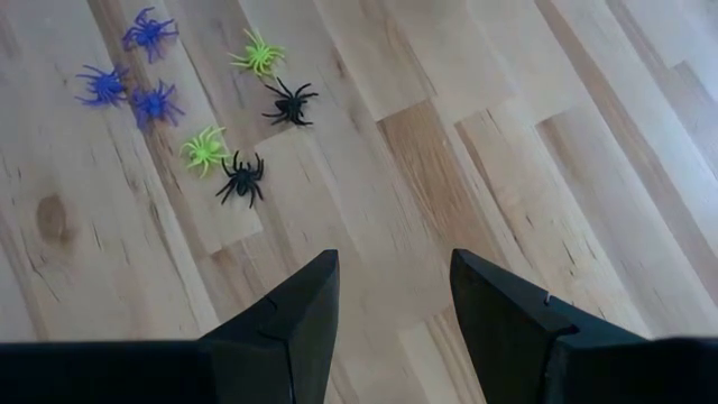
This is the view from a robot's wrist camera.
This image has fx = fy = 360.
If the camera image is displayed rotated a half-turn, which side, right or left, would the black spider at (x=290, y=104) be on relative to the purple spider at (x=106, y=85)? left
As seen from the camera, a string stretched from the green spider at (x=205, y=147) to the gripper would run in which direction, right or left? right
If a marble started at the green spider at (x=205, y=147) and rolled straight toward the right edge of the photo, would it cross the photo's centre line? yes
